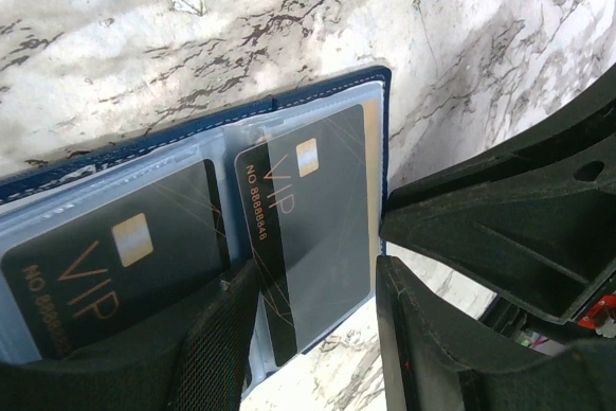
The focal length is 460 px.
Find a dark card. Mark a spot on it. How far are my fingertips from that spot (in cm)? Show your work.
Where the fingertips would meet: at (316, 265), depth ≈ 14.9 cm
Dark card: at (111, 266), depth ≈ 10.7 cm
Forward = object depth − fingertip depth = 10.7 − 14.9 = -4.2 cm
Right of the fingertips ≈ -4.6 cm
Down from the fingertips ≈ -0.5 cm
Straight-line distance = √(forward² + right² + down²) = √((-4.2)² + (-4.6)² + (-0.5)²) = 6.2 cm
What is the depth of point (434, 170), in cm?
23.1
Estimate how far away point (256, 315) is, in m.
0.142
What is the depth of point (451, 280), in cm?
28.9
